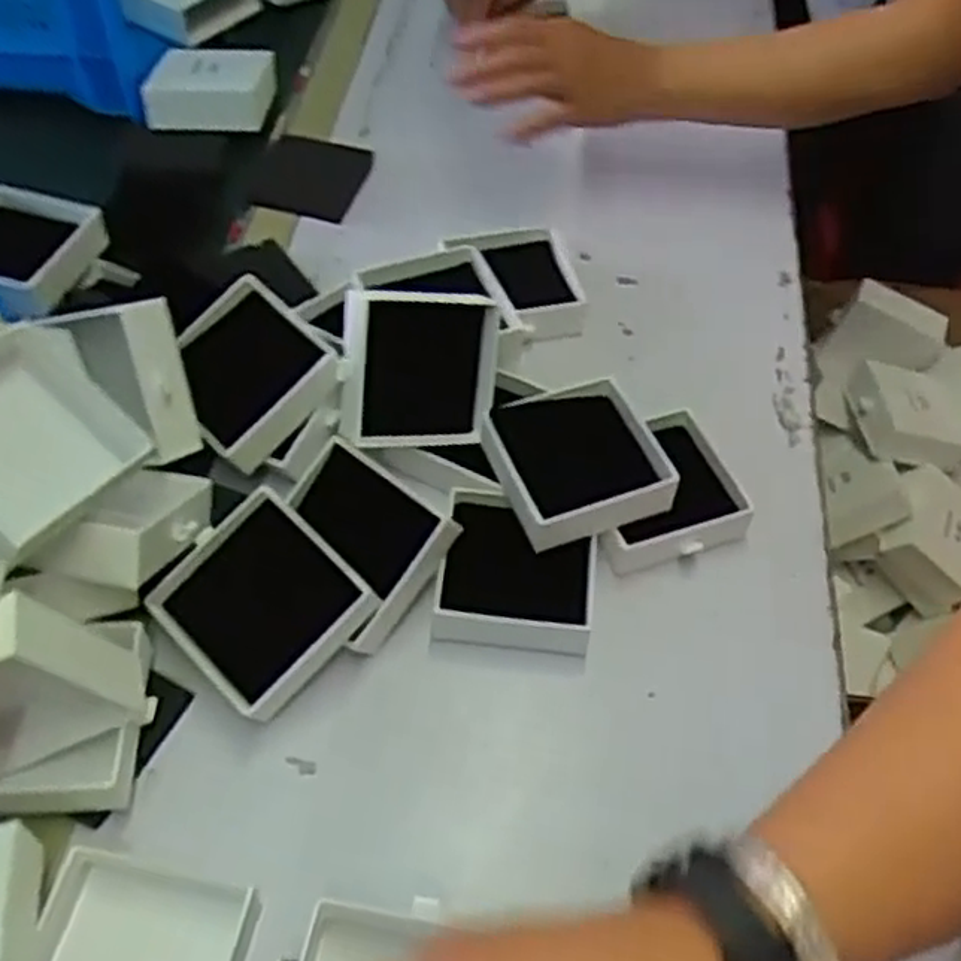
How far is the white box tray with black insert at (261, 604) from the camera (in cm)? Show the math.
Edges: (198, 669), (326, 544)
Physical size ~ 9.4 cm
Apparent size = sqrt((326 - 198)**2 + (669 - 544)**2) = 179 px
Focal length ~ 1020 px
Depth = focal length * physical size / apparent size = 1020 * 9.4 / 179 = 53.6 cm
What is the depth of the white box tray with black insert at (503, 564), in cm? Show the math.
Edges: (439, 570), (592, 588)
Physical size ~ 8.9 cm
Apparent size = sqrt((592 - 439)**2 + (588 - 570)**2) = 154 px
Depth = focal length * physical size / apparent size = 1020 * 8.9 / 154 = 58.9 cm
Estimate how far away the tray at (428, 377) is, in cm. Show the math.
Edges: (343, 366), (497, 366)
Physical size ~ 9.0 cm
Apparent size = 497 - 343 = 154 px
Depth = focal length * physical size / apparent size = 1020 * 9.0 / 154 = 59.6 cm
